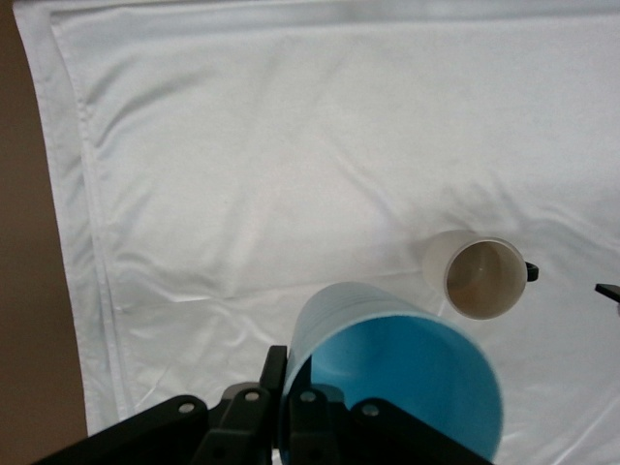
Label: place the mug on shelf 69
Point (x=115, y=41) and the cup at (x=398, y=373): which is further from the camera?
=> point (x=115, y=41)
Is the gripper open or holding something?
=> holding something
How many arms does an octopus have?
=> eight
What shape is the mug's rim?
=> round
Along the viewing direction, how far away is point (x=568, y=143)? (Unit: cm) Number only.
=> 47.2
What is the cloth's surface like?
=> The cloth is smooth and slightly shiny, with wrinkles and creases.
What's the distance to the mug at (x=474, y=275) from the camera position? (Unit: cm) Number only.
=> 47.5
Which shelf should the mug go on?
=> shelf 69
